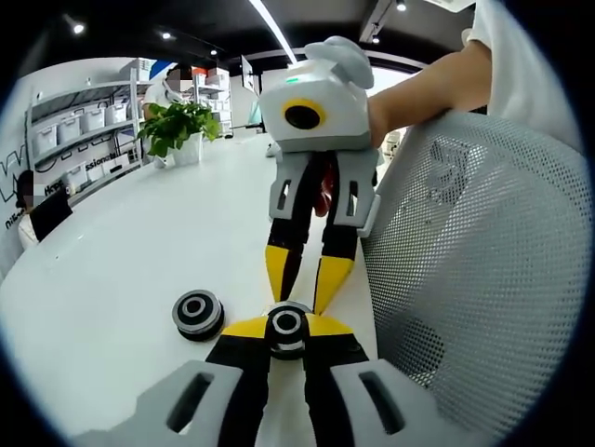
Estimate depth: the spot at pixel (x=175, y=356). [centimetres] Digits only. 10.7
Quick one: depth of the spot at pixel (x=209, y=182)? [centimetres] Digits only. 46.4
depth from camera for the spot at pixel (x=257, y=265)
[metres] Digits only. 0.202
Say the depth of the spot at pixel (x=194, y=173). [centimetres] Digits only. 56.5
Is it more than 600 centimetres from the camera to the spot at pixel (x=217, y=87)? No.
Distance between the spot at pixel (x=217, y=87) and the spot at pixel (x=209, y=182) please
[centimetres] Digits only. 461.7
